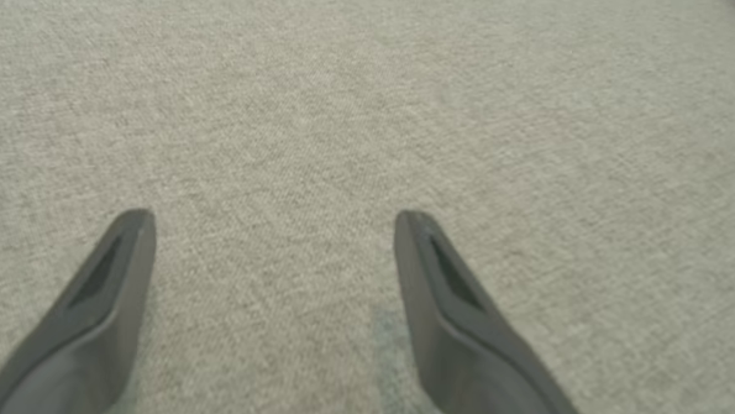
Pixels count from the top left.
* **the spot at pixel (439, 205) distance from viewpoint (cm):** 15
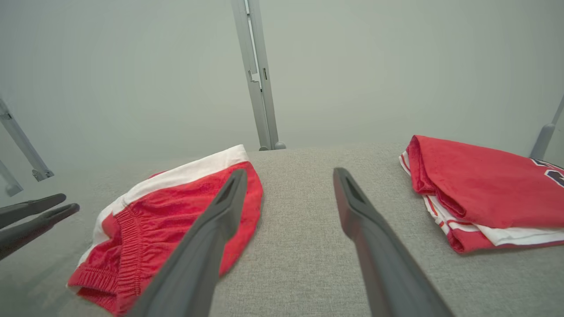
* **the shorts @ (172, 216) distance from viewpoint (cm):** 23
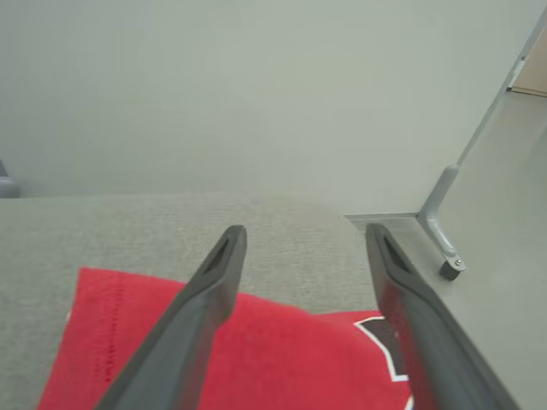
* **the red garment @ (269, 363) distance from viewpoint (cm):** 14
